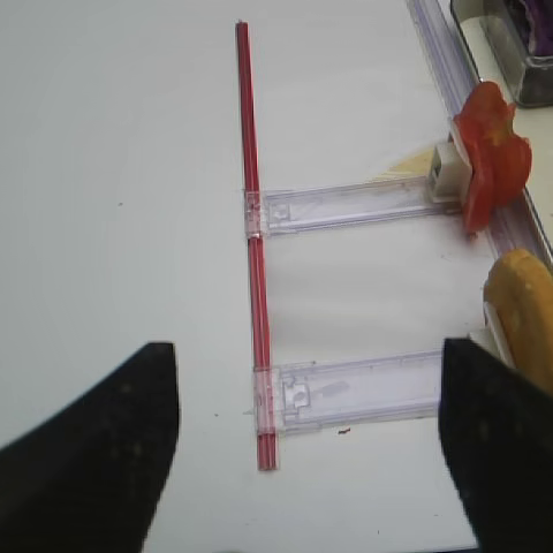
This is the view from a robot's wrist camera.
Is the tray stand tomato slices near (492, 154) left or right of the robot hand?
Answer: right
What is the remaining forward travel for the fingers to reach the tray stand tomato slices near (492, 154)? Measure in m.
Answer: 0.257
